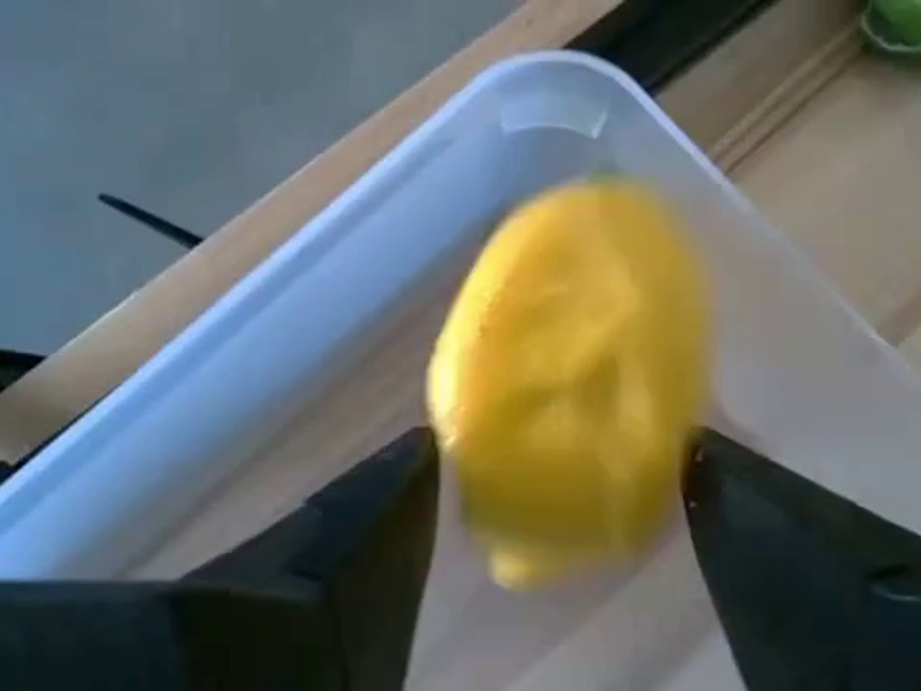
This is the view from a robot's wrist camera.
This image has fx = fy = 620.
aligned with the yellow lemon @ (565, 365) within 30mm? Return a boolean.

true

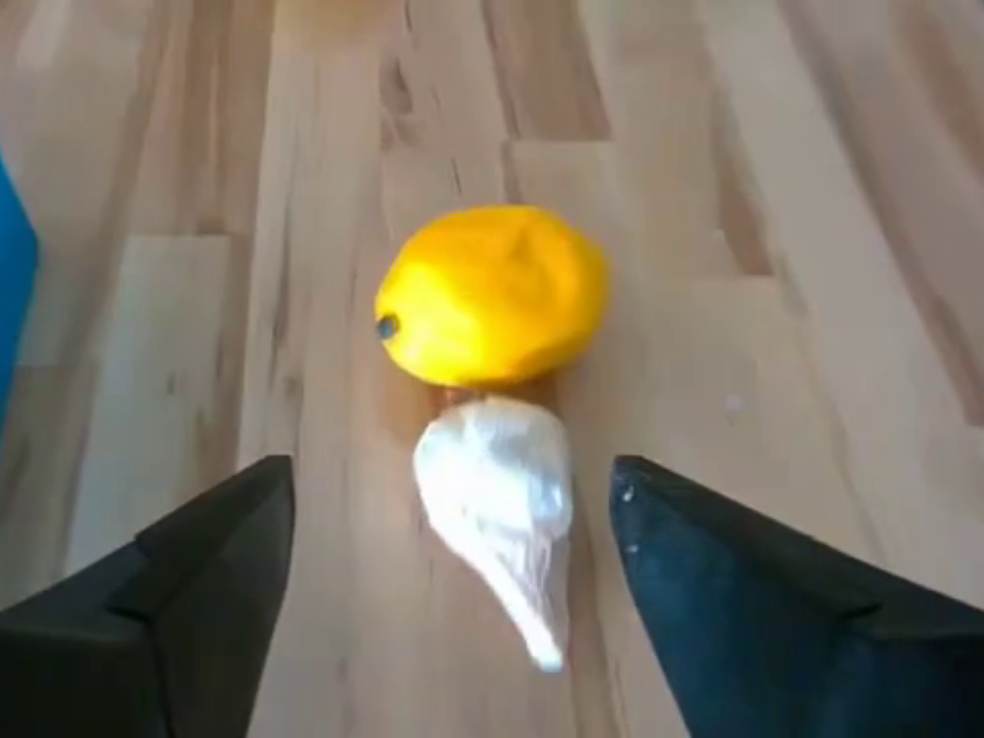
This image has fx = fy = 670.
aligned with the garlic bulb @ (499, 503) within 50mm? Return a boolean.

true

